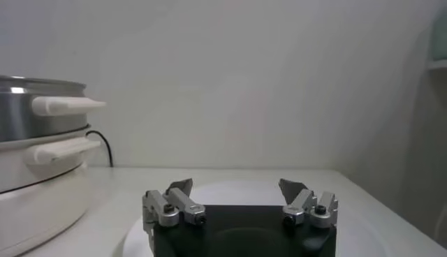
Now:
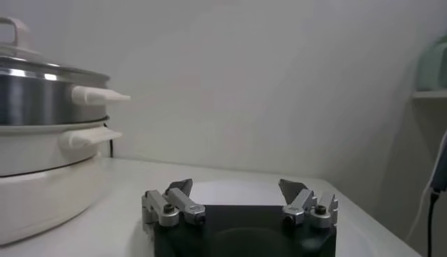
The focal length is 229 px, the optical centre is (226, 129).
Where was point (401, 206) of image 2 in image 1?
[427, 192]
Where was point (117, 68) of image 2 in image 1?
[107, 76]
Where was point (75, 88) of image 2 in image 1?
[35, 99]
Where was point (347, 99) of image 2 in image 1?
[352, 81]
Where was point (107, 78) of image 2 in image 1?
[82, 86]
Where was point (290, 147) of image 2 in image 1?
[294, 139]
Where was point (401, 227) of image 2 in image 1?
[430, 215]
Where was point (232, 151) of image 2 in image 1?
[234, 149]
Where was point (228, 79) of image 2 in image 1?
[221, 74]
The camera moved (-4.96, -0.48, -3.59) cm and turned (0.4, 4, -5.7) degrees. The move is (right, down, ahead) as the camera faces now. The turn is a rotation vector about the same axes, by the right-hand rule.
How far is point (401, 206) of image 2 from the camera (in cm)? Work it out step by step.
In image 1: (427, 192)
Lens distortion: small
Without the rotation = (427, 192) rotated by (-0.4, -4, 5.7) degrees = (394, 208)
Shift in x = 394 - 401 = -7 px, too small to triangulate
Estimated depth ≈ 73.6 cm
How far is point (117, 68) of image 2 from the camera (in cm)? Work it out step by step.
In image 1: (107, 76)
Lens distortion: small
Without the rotation = (107, 76) rotated by (-0.4, -4, 5.7) degrees = (92, 63)
Shift in x = 92 - 117 = -25 px
Pixels from centre = 92 - 226 = -134 px
Depth = (focal length × move right - pixels from centre × move ahead) / shift = (229 × (-4.96) - (-134) × (-3.59)) / (-25) = (-1135.84 - 481.06) / (-25) = -1616.9 / (-25) = 64.7 cm
